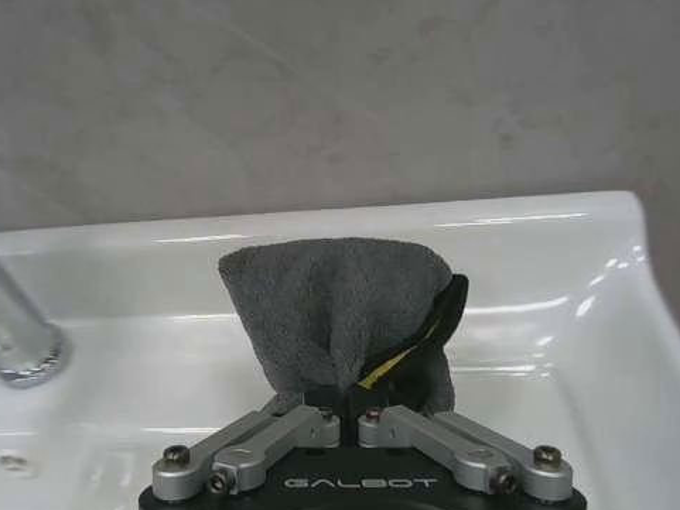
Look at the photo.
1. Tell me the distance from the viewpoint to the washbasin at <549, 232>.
Roughly 33.5 centimeters from the viewpoint.
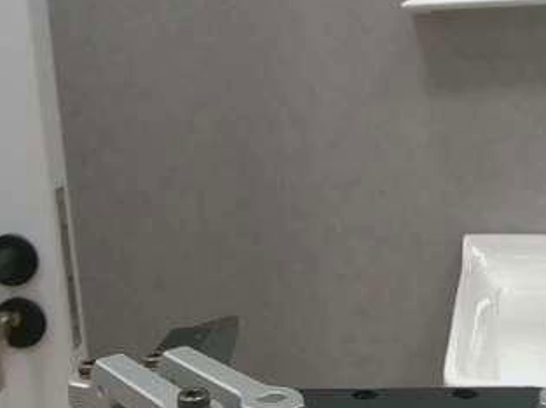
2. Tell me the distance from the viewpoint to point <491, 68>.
Roughly 105.6 centimeters from the viewpoint.
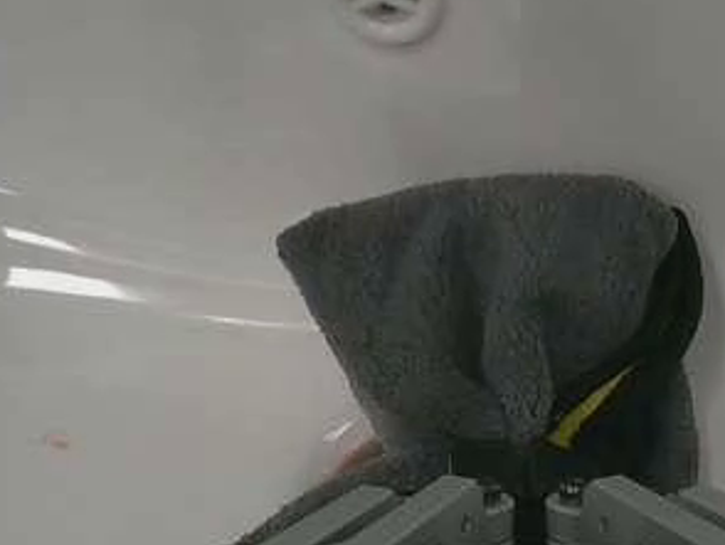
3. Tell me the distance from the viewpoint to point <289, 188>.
Roughly 28.0 centimeters from the viewpoint.
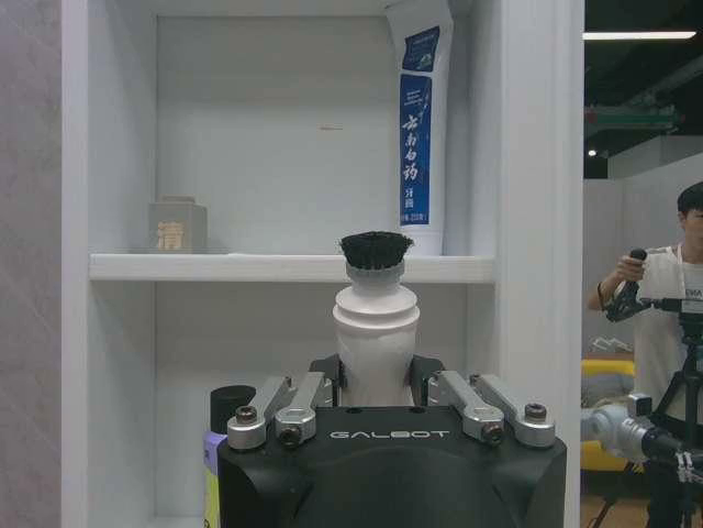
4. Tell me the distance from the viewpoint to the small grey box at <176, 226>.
Roughly 31.6 centimeters from the viewpoint.
